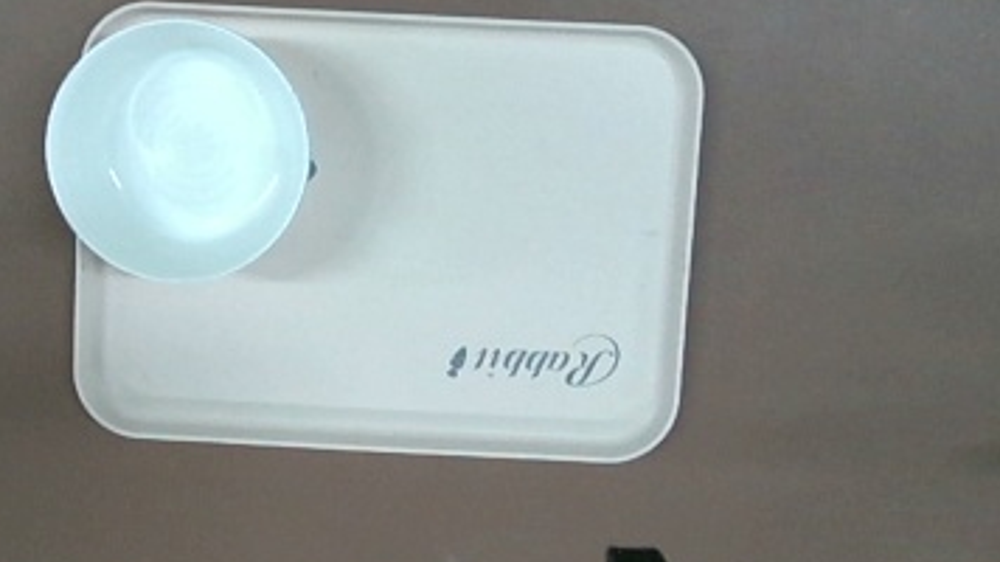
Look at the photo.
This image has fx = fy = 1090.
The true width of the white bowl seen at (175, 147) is 11.8 cm.
